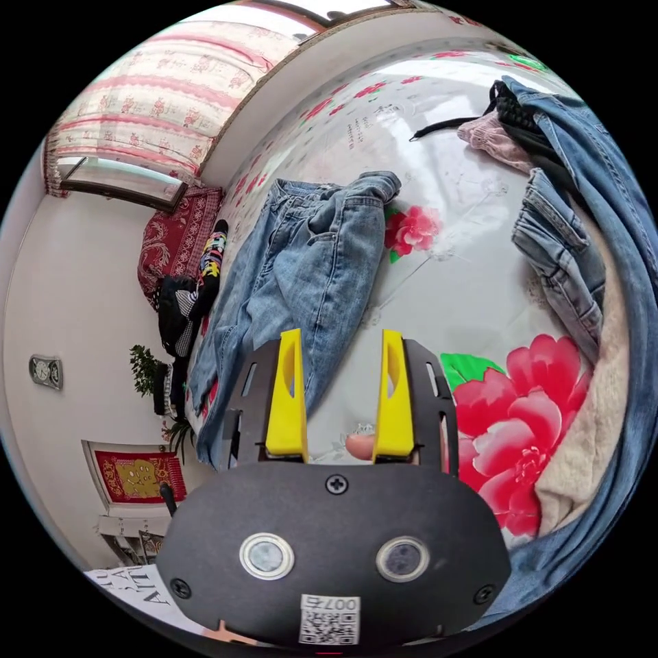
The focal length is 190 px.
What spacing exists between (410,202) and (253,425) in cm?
31.9

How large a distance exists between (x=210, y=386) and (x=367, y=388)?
686 millimetres

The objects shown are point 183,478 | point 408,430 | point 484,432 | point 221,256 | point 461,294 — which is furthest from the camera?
point 183,478

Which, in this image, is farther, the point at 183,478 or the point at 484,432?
the point at 183,478

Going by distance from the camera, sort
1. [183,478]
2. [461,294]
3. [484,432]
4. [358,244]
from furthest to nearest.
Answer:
[183,478], [358,244], [461,294], [484,432]

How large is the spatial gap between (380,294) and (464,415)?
175mm

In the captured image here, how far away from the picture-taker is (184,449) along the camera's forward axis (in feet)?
5.487

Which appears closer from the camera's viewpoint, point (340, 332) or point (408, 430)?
point (408, 430)

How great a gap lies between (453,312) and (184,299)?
4.029ft

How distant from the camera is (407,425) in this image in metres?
0.065

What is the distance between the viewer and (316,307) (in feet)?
0.839

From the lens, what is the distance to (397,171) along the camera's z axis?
0.816ft

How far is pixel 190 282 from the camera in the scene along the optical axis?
43.57 inches

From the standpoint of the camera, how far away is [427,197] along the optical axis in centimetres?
21.3

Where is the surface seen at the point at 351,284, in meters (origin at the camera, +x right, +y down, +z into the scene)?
(0.027, -0.067, 0.240)

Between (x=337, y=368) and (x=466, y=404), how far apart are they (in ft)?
0.560

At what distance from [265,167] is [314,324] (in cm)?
112.2

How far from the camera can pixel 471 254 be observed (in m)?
0.173

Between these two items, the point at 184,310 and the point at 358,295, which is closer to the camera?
the point at 358,295

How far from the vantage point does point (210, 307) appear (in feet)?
2.724

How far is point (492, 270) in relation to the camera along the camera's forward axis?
156 mm

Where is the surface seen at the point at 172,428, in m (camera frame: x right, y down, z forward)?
(-1.669, 0.969, 1.487)

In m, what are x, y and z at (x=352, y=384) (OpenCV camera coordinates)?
(0.029, 0.063, 0.252)
